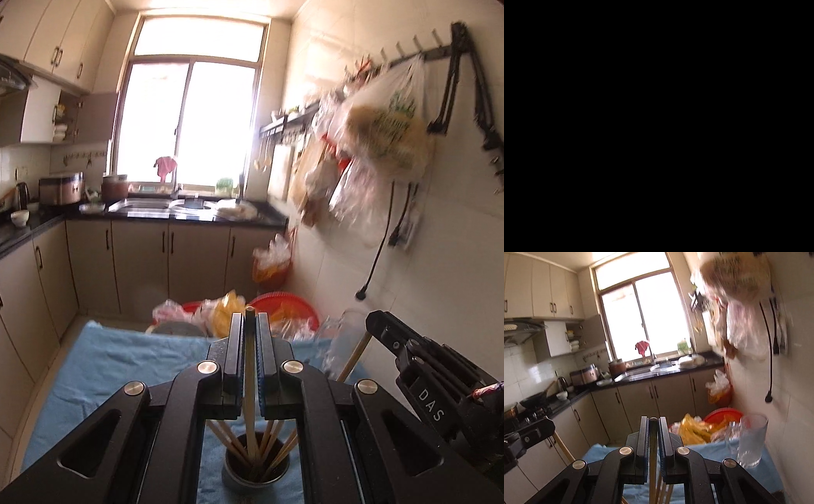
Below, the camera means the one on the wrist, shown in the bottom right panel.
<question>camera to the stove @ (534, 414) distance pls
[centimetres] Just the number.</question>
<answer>93.2</answer>
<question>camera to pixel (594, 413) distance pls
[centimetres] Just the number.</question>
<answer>160.5</answer>
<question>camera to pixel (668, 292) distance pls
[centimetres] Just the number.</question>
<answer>180.3</answer>
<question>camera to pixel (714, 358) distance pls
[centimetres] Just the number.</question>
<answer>146.6</answer>
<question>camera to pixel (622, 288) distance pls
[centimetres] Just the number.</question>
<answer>186.7</answer>
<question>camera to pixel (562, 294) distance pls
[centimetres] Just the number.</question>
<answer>145.2</answer>
